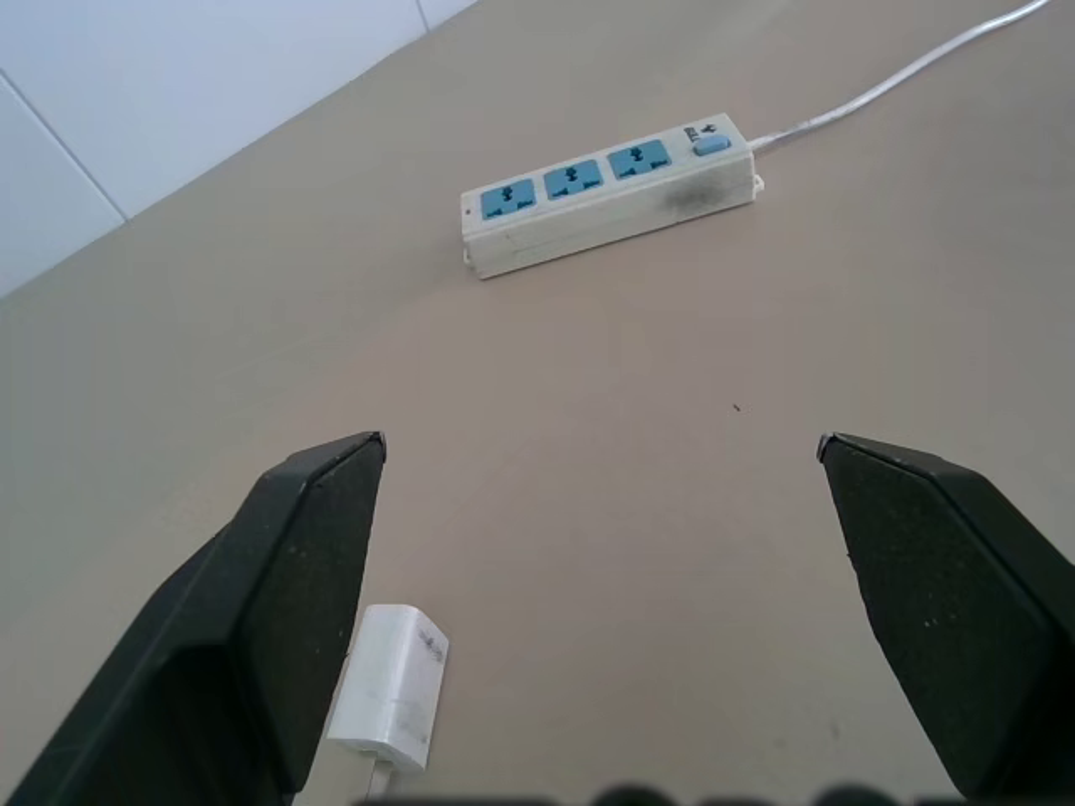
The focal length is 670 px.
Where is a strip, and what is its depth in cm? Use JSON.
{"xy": [608, 204], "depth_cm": 38.0}
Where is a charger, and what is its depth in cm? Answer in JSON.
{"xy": [388, 689], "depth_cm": 21.4}
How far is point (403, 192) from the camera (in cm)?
50.4
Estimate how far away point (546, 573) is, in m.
0.263
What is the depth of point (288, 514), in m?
0.070
